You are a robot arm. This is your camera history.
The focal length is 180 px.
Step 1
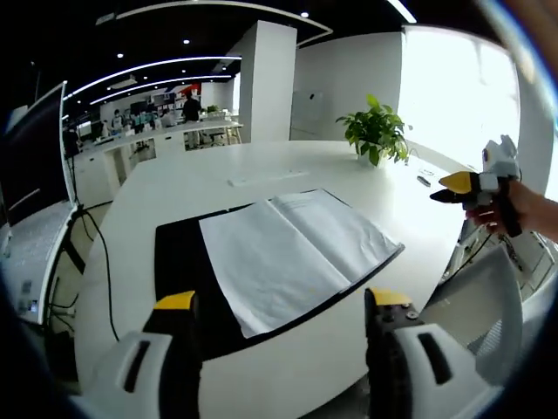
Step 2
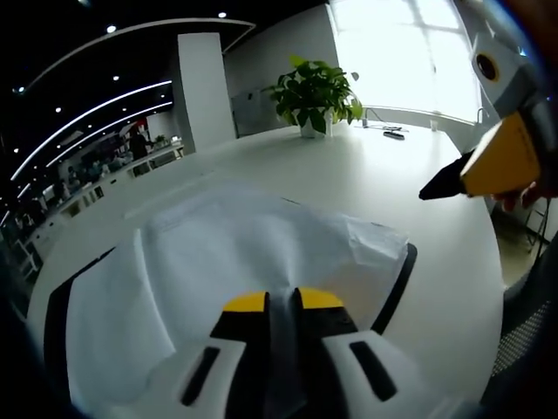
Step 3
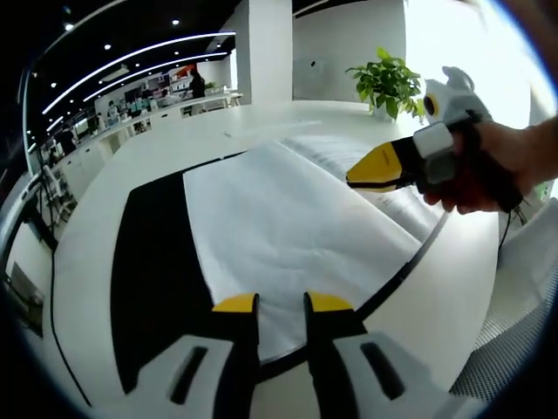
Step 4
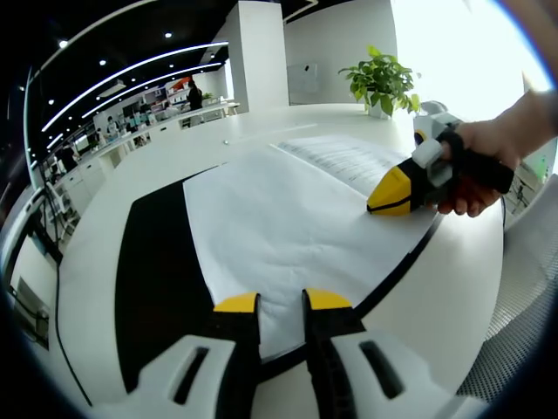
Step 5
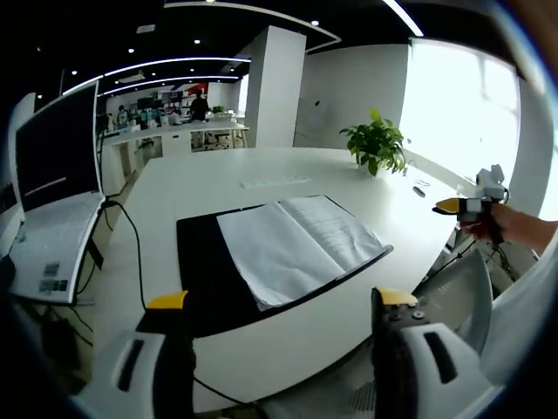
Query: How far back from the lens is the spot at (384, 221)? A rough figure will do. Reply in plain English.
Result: Looks like 0.5 m.
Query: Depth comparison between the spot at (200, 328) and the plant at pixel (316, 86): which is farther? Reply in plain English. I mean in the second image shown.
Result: The plant at pixel (316, 86) is more distant.
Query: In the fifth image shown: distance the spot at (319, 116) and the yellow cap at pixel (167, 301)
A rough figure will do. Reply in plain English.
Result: Close to 3.7 m.
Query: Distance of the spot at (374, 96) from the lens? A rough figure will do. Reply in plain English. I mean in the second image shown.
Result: Roughly 1.7 m from the viewpoint.
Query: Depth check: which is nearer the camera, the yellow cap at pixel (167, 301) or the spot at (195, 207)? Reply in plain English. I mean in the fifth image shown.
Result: the yellow cap at pixel (167, 301)
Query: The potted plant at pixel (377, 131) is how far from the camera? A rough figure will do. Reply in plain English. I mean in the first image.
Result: Roughly 0.7 m.
